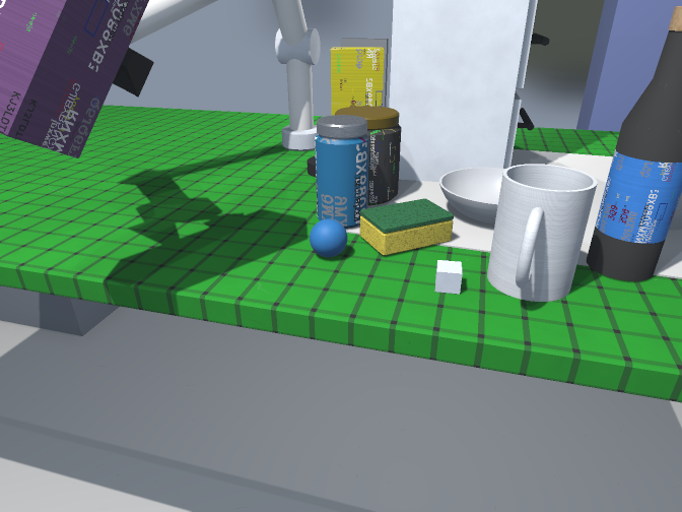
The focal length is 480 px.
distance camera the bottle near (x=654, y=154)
0.400 m
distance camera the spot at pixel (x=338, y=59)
0.739 m
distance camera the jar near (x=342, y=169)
0.523 m
